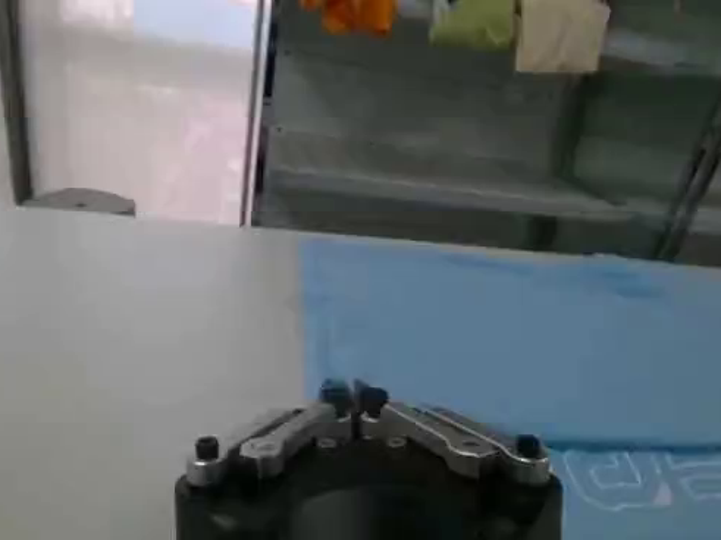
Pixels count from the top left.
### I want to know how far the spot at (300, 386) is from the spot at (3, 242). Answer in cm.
28.1cm

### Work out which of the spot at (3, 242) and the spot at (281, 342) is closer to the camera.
the spot at (281, 342)

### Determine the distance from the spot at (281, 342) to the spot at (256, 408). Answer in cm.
6.6cm

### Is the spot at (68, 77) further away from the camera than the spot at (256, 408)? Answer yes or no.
yes

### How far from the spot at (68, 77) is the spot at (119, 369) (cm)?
146.3cm

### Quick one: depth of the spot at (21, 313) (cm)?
28.6cm

